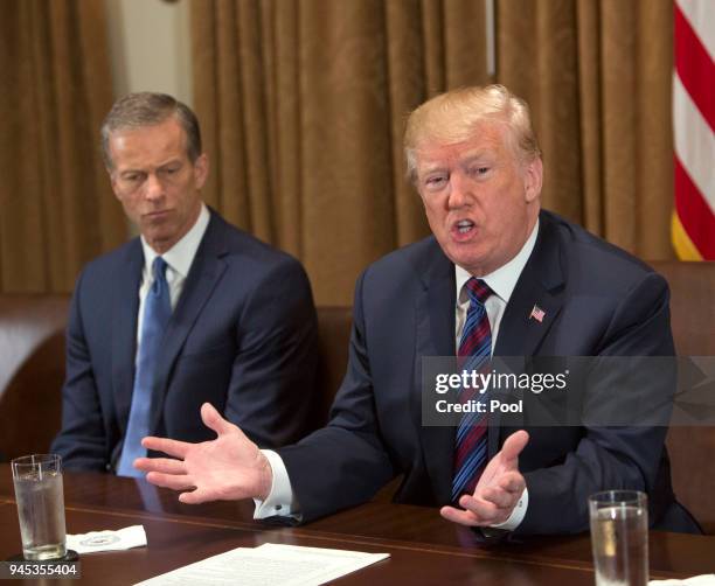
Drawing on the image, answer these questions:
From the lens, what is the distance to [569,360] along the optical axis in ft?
8.07

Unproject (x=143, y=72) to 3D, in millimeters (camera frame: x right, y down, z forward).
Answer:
(-858, -882, 4938)

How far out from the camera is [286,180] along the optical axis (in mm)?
4352

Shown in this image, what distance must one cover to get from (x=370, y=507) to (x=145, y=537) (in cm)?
48

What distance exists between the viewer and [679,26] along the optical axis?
3346 millimetres

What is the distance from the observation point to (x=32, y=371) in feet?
13.1

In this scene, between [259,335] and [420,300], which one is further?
[259,335]

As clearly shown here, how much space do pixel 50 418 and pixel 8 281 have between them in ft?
4.48

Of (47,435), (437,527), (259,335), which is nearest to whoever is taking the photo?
(437,527)

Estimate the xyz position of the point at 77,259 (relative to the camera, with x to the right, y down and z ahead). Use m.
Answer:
(-1.14, -0.14, 5.02)

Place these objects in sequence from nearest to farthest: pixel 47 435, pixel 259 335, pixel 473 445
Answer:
pixel 473 445, pixel 259 335, pixel 47 435

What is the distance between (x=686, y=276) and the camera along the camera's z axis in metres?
2.91

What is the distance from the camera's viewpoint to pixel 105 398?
141 inches

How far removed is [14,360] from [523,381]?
2085 millimetres

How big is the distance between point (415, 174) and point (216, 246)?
101cm

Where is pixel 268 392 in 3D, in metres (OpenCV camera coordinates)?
(-0.24, 0.27, 3.35)

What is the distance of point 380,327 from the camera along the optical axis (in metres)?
2.76

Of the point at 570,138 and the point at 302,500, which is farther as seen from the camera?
the point at 570,138

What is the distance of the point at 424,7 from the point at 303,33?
47cm

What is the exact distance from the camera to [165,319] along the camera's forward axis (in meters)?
3.46

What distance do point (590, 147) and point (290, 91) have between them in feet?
3.74

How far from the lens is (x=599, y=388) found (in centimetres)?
239

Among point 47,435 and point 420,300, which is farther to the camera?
point 47,435
